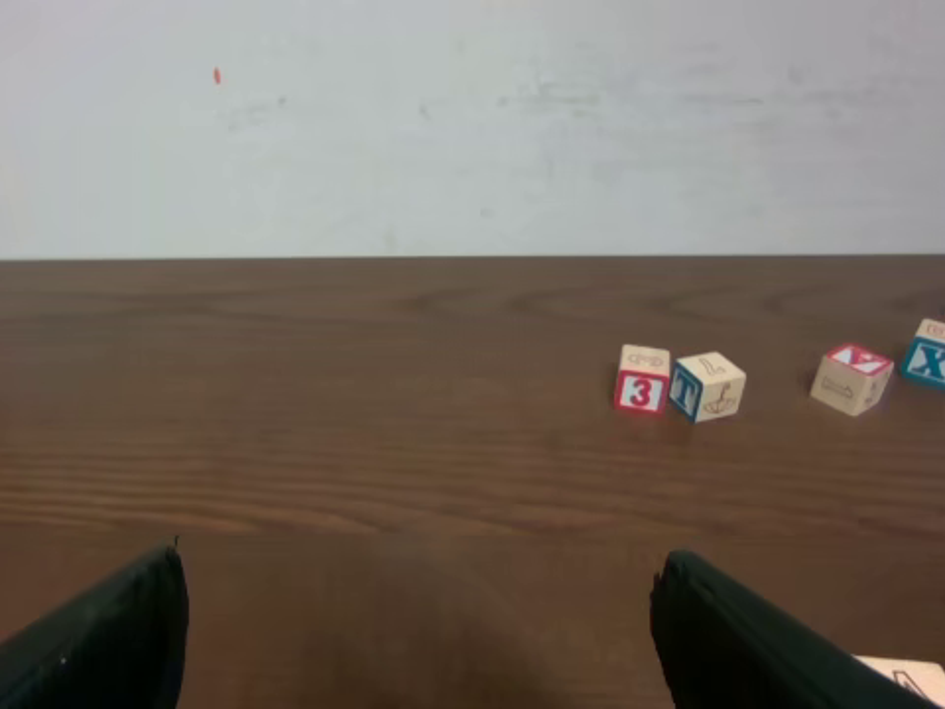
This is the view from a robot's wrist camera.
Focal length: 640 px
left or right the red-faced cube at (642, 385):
right
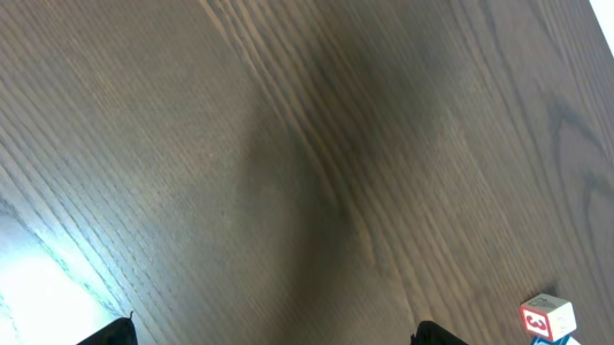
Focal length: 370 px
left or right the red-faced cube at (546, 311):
right
